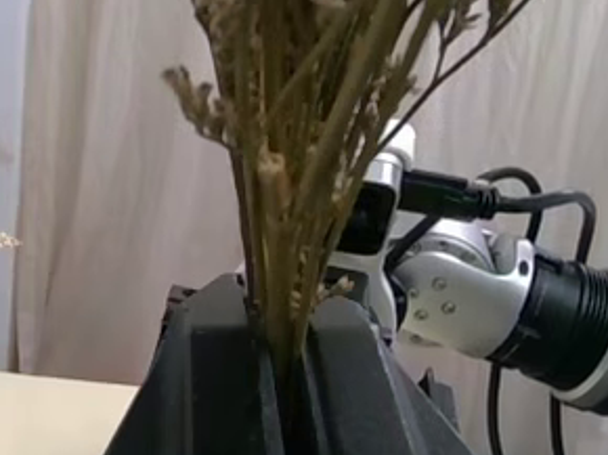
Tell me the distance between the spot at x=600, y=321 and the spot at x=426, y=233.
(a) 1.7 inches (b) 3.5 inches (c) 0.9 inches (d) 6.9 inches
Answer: b
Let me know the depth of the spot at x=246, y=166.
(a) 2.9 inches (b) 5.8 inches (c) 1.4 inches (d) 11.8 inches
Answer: a
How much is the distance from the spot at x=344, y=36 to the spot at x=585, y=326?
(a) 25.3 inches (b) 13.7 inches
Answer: b
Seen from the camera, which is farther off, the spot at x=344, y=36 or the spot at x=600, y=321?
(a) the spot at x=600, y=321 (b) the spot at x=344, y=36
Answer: a
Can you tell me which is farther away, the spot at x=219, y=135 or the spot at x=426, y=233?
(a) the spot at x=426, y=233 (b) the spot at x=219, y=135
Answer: a
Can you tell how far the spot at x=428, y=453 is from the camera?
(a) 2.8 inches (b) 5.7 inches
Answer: a
